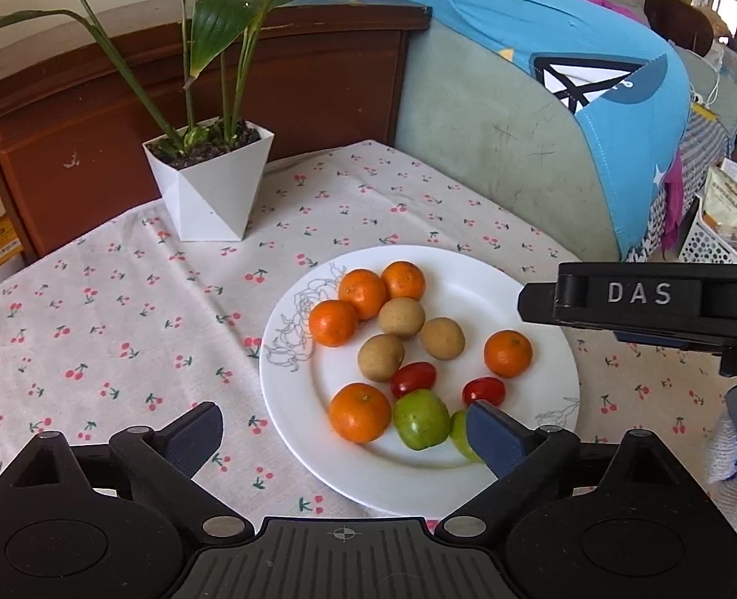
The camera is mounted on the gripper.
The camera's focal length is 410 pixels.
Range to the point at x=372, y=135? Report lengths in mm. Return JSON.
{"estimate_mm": 490}
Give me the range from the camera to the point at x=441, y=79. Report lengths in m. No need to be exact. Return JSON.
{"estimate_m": 0.43}
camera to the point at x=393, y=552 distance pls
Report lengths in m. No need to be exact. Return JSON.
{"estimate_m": 0.05}
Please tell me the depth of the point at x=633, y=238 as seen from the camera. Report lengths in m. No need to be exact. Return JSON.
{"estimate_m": 0.36}
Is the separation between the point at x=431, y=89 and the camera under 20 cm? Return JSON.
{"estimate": false}
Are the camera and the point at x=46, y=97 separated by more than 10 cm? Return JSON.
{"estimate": true}
